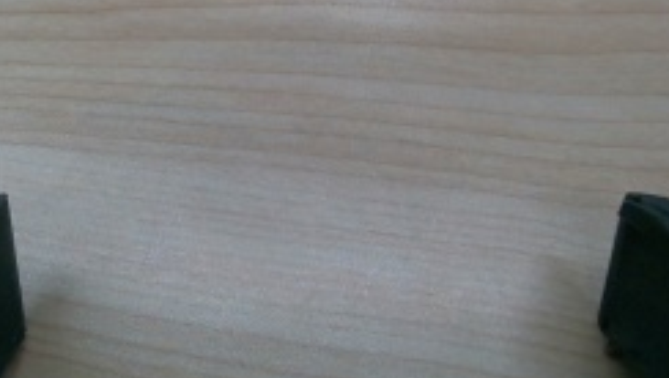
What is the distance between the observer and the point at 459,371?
98 mm

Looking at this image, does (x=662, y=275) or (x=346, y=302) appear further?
(x=346, y=302)

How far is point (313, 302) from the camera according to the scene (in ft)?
0.33

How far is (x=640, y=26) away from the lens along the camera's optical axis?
133 mm

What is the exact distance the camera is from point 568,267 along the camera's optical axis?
0.11 metres

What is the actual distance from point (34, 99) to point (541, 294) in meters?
0.10

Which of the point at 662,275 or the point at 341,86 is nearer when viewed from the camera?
the point at 662,275

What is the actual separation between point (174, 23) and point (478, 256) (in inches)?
2.98

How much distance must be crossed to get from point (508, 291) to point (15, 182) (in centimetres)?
8.9

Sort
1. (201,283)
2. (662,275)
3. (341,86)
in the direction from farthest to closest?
(341,86) > (201,283) > (662,275)

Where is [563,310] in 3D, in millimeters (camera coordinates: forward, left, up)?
(104, -37, -20)

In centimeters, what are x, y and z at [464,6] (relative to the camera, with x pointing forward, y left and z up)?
(13.1, -2.7, 3.9)

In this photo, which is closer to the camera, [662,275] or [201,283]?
[662,275]

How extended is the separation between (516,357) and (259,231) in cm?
4.6

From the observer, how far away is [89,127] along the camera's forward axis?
10.9 centimetres

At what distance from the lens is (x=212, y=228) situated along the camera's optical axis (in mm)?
103

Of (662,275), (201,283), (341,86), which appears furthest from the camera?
(341,86)

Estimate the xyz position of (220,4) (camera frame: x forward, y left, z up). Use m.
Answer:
(0.125, 0.024, 0.040)

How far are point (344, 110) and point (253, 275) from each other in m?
0.04

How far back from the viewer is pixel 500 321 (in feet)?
0.33

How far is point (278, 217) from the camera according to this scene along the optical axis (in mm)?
105

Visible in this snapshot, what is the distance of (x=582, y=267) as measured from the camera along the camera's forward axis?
0.11 meters

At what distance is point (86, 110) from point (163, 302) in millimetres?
42
